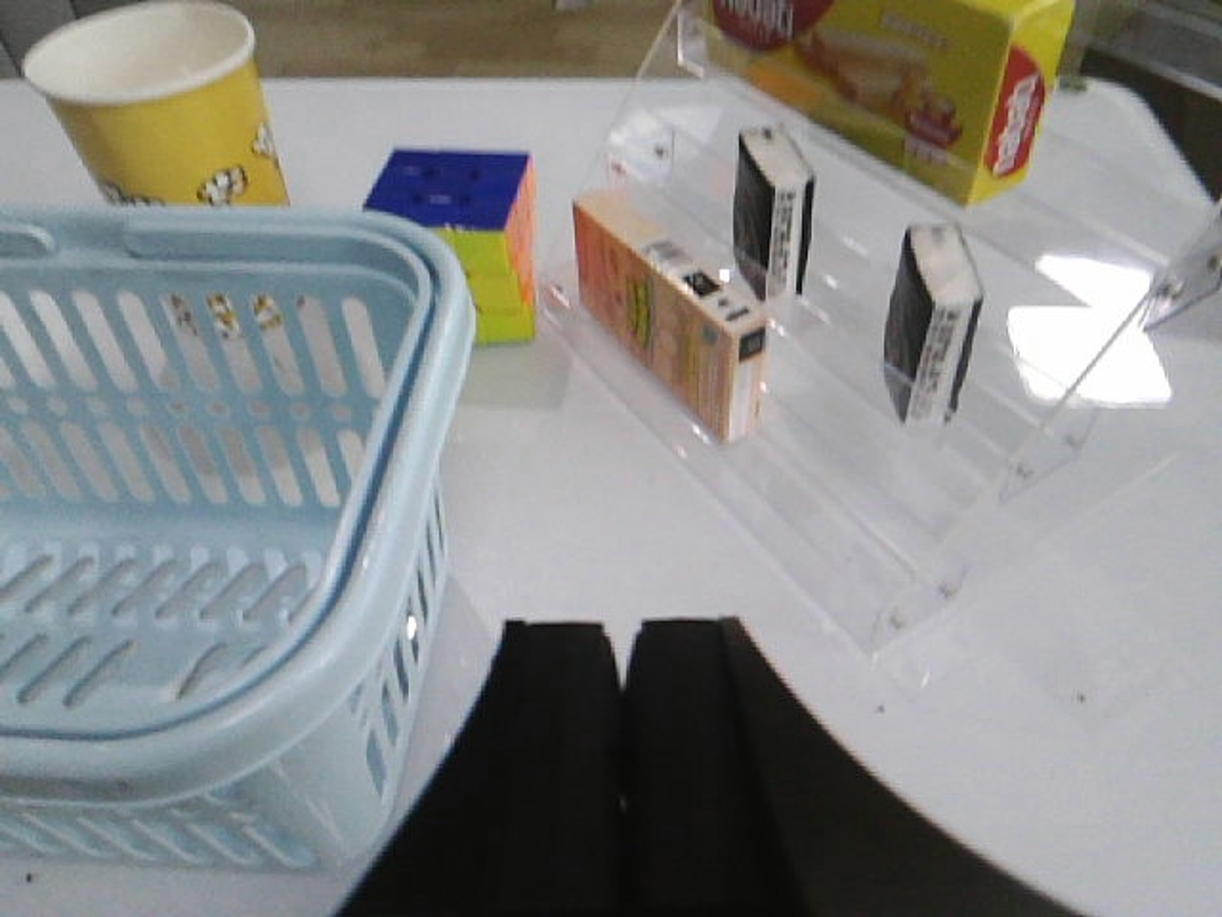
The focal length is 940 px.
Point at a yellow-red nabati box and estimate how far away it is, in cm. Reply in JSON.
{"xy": [936, 85], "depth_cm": 40.4}
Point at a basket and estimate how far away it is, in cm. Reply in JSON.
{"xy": [231, 383], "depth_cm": 41.4}
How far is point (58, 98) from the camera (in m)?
0.475
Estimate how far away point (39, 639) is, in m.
0.447
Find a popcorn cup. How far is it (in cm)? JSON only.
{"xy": [167, 86], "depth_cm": 47.5}
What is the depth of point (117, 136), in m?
0.487
